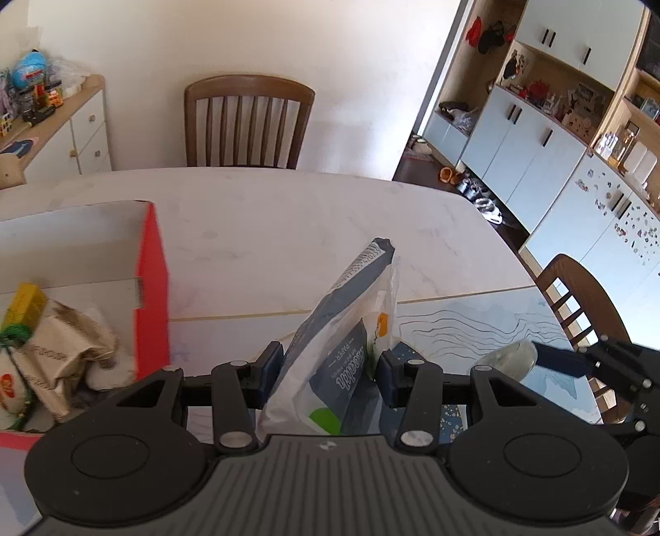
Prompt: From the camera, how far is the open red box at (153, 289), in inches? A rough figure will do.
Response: around 9 in

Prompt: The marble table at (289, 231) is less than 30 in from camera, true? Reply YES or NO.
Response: YES

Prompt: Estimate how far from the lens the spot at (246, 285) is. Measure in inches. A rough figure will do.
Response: around 14 in

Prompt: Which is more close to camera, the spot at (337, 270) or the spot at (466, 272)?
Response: the spot at (337, 270)

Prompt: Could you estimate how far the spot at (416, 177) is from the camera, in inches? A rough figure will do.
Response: around 95 in

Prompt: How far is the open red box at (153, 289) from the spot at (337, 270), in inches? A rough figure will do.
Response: around 9 in

